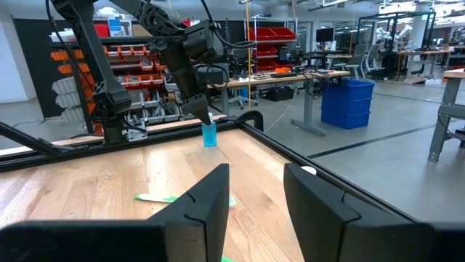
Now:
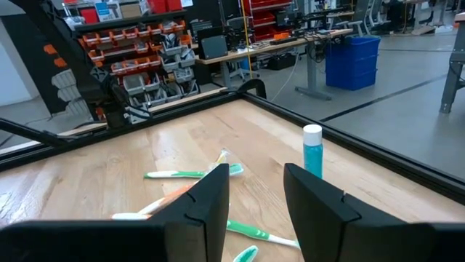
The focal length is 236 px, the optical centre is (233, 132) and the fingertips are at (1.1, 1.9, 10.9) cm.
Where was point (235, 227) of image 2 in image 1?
[224, 261]
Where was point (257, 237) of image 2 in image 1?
out of view
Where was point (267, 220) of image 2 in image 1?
[255, 258]
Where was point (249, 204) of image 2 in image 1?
[238, 239]
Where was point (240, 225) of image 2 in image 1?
[227, 260]
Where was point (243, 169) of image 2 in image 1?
[235, 202]
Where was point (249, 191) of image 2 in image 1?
[239, 225]
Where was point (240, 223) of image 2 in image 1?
[227, 259]
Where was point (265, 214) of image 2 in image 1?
[253, 251]
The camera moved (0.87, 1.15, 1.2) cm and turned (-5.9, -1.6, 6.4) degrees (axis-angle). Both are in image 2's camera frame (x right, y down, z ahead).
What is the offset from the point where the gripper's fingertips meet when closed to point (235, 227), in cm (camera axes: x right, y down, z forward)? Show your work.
In image 1: (224, 261)
Lens distortion: small
Without the rotation = (224, 261) rotated by (5.9, 1.6, -6.4) degrees = (243, 231)
Disparity in x = 243 - 235 = 8 px, too small to triangulate
Estimated depth ≈ 27.9 cm
Right of the camera = (x - centre x) * depth / focal length = (235 - 233) * 27.9 / 236 = 0.2 cm
Down from the camera = (y - centre y) * depth / focal length = (227 - 132) * 27.9 / 236 = 11.2 cm
Offset = (right, down, depth) - fingertips = (0.2, 11.2, 27.9) - (1.1, 1.9, 10.9) = (-0.9, 9.3, 17.0) cm
Between the fingers? no
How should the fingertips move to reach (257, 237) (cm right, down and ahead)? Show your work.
In image 1: out of view, so can't triangulate
Estimated depth ≈ 26.6 cm
Right of the camera = (x - centre x) * depth / focal length = (257 - 233) * 26.6 / 236 = 2.7 cm
Down from the camera = (y - centre y) * depth / focal length = (237 - 132) * 26.6 / 236 = 11.8 cm
Offset = (right, down, depth) - fingertips = (2.7, 11.8, 26.6) - (1.1, 1.9, 10.9) = (1.6, 9.9, 15.7) cm
Between the fingers? no
